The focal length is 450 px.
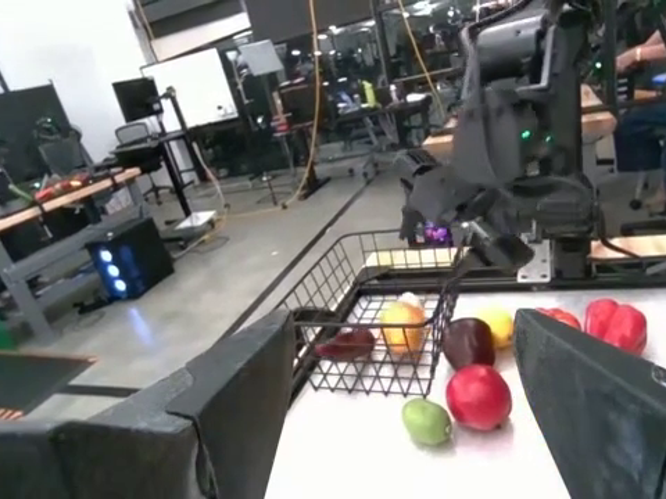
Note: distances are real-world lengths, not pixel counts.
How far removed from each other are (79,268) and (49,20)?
285.1 centimetres

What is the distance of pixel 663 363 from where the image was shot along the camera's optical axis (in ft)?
1.61

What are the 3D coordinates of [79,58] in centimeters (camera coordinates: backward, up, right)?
(-474.2, 194.6, -257.6)

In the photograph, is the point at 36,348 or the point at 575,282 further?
the point at 36,348

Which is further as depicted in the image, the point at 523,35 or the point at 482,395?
the point at 482,395

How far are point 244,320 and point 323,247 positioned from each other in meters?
0.92

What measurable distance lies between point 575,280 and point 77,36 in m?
5.47

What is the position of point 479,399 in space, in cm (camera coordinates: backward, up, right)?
(-45.8, -15.8, 15.3)

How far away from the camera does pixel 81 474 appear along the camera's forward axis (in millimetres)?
39

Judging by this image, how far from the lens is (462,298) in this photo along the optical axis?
2.383 ft

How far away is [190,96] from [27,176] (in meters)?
1.69

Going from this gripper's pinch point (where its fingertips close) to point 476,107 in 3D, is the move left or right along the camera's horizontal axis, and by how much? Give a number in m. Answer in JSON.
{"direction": "right", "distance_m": 0.099}

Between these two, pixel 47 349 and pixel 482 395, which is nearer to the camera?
pixel 482 395

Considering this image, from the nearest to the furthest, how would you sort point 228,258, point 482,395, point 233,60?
point 482,395, point 228,258, point 233,60

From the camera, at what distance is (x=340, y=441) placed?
20.38 inches

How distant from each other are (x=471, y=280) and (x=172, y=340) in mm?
2169

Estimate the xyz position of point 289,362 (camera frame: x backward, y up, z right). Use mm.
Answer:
(-99, -25, -9)

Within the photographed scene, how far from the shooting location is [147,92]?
3.62 metres

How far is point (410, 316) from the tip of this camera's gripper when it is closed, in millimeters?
513

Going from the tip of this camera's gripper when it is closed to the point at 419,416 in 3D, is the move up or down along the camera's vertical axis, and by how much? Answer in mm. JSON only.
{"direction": "down", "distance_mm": 157}

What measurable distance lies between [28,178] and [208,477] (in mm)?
4194

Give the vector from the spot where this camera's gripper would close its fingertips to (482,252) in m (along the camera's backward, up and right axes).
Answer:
(-0.350, 0.017, 0.138)

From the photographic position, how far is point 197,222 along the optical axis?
410.6 cm

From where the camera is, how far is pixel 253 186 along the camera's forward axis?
5.27m

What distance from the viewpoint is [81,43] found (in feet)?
15.57

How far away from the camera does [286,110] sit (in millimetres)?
4084

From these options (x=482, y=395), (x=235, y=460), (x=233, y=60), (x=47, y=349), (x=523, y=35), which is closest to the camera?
(x=235, y=460)
